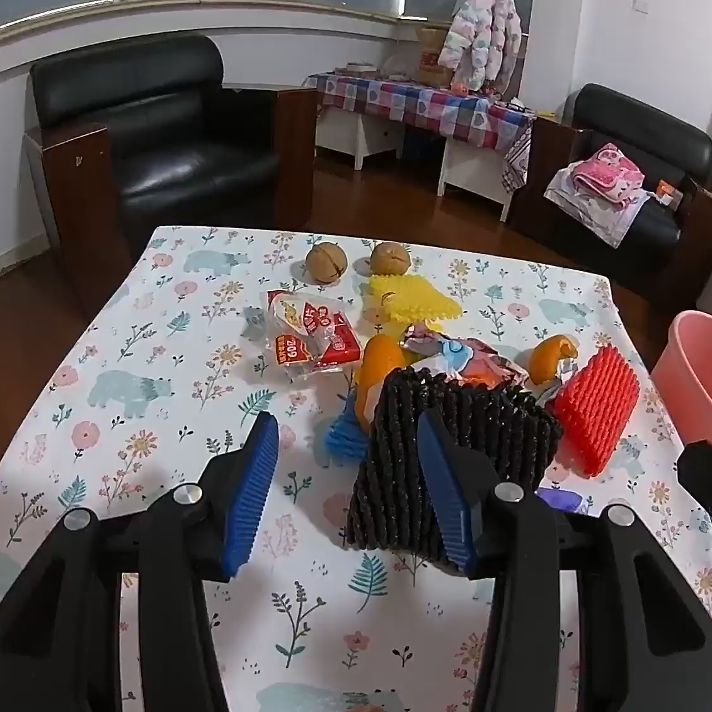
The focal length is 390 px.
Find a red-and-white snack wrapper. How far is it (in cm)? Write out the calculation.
Position in the image: (312, 331)
Endpoints: (267, 338), (347, 320)
Apparent size = sqrt((347 - 267)^2 + (338 - 320)^2) = 82 px
Actual size ≈ 5.6 cm
Depth = focal length * actual size / apparent size = 390 * 5.6 / 82 = 26.6 cm
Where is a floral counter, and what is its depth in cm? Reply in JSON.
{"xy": [152, 401], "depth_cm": 23.3}
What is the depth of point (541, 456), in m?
0.141
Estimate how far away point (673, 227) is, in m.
1.082
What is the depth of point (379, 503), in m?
0.156
